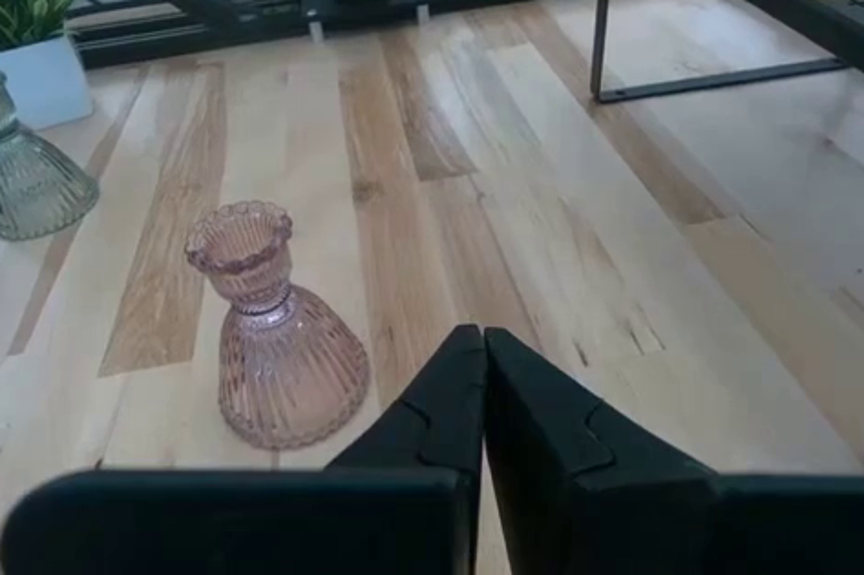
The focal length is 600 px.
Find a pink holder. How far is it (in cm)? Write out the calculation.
Location: (276, 329)
Edges: (253, 202), (308, 446)
Size in pixels = sqrt((308 - 253)^2 + (446 - 202)^2) = 250 px
Actual size ≈ 10.2 cm
Distance = focal length * actual size / size in pixels = 600 * 10.2 / 250 = 24.5 cm
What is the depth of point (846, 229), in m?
0.31
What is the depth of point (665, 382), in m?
0.25
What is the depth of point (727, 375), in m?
0.25
